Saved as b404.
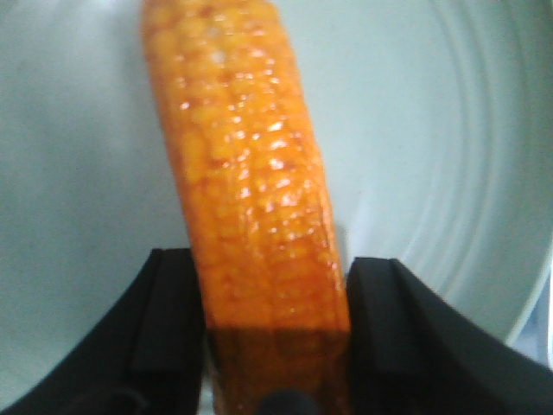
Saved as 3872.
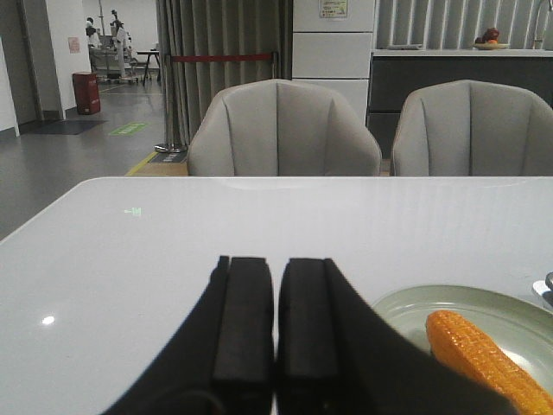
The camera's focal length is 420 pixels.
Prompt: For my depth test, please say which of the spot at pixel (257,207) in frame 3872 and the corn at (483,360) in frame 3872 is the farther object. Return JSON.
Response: {"answer": "spot at pixel (257,207) in frame 3872"}

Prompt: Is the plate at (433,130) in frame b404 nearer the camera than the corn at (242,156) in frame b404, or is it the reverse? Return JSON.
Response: {"answer": "corn"}

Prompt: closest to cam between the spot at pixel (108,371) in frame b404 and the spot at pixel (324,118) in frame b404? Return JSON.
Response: {"answer": "spot at pixel (108,371) in frame b404"}

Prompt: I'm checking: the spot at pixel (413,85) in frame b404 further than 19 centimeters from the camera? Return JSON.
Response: {"answer": false}

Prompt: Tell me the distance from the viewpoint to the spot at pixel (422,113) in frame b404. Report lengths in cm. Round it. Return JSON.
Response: {"answer_cm": 14}

